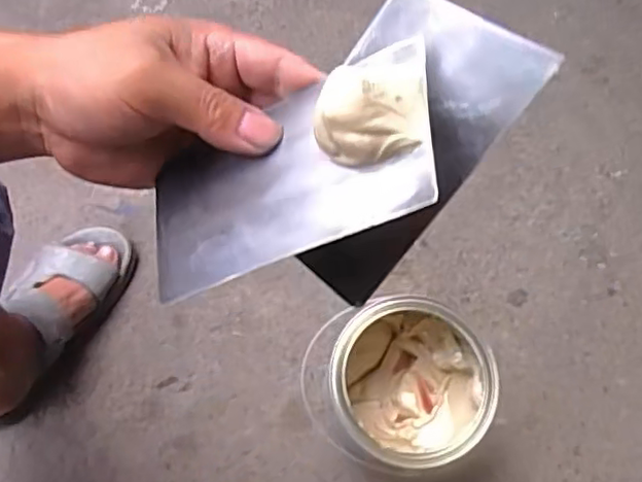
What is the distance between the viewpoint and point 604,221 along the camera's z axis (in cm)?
83.8

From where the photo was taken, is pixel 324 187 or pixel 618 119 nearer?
pixel 324 187

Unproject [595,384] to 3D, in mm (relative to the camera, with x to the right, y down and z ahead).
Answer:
(329, 172, 772)

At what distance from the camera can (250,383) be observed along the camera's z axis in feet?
2.484

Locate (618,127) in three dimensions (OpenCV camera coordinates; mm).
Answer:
(414, -158, 894)

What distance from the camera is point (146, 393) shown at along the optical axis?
0.750 meters

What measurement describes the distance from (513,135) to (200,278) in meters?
0.689

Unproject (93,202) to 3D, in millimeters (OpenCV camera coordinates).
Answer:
(-292, -49, 825)

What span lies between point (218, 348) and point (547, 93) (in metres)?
0.560

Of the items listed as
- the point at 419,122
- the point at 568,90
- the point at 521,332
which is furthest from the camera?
the point at 568,90

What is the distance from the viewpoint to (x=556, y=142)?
87.1 centimetres

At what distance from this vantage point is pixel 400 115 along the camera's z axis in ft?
0.804

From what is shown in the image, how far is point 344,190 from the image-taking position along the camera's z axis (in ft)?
0.833

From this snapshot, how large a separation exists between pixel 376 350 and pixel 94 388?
1.090 feet

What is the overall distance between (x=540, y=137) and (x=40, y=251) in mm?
657

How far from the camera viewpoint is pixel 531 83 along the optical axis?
258mm

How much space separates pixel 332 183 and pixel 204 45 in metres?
0.086

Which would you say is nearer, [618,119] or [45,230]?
[45,230]

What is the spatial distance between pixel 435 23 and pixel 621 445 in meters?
0.647

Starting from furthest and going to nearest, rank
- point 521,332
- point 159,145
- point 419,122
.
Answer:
point 521,332 > point 159,145 > point 419,122

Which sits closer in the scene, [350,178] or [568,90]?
[350,178]

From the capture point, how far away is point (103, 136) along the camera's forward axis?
0.275 m

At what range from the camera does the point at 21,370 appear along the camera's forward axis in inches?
25.89
